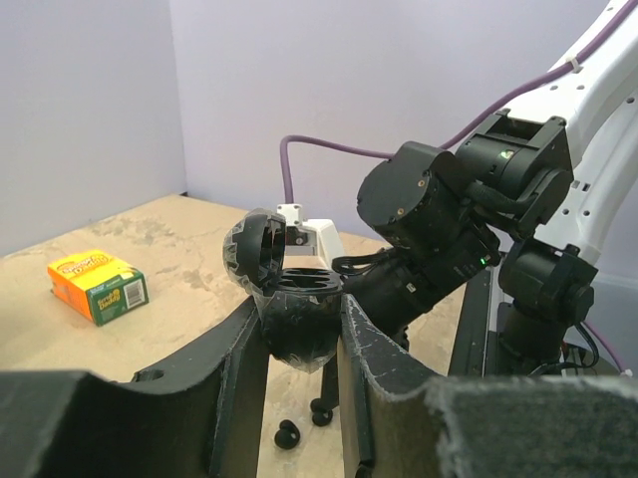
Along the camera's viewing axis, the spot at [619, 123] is 377 mm out.
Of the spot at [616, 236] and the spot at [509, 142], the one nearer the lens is the spot at [509, 142].
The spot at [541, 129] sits 283 mm from the camera.
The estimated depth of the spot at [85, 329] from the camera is 479 mm.
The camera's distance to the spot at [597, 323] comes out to 545 mm.
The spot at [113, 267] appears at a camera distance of 524 mm.
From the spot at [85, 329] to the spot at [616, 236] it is 813 mm.
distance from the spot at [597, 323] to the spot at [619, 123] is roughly 302 mm
